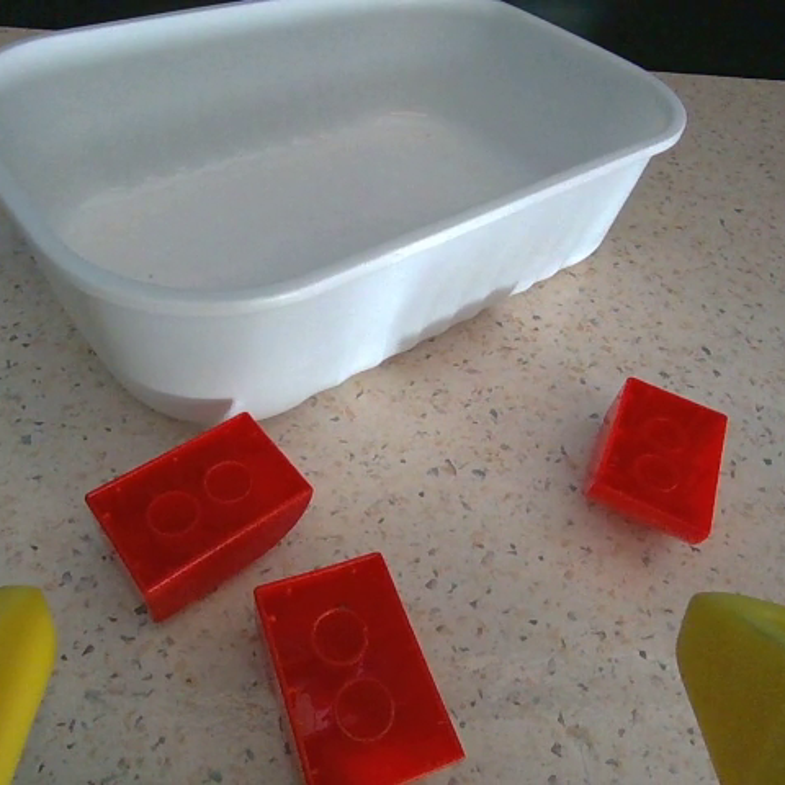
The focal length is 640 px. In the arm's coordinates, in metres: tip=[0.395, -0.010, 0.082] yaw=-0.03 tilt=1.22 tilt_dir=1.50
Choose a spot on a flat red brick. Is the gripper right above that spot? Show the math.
Flat red brick: pixel (355, 671)
Spot straight below the gripper: (336, 723)
Offset right in the image ≈ 0.005 m
Offset up in the image ≈ 0.011 m
Image right, in the arm's axes = (cos(yaw), sin(yaw)) = (cos(-0.03), sin(-0.03)) = (1.000, -0.030)
Image up, in the arm's axes = (-sin(yaw), cos(yaw)) = (0.030, 1.000)
Move = offset right * image right + offset up * image up = 0.005 * (1.000, -0.030) + 0.011 * (0.030, 1.000) = (0.005, 0.011) m
Target = tip + move = (0.395, -0.010) + (0.005, 0.011) = (0.400, 0.001) m
Distance to move = sqrt(0.005^2 + 0.011^2) = 0.012 m
Lined up (within 0.02 m)? 0.012 < 0.02, so yes
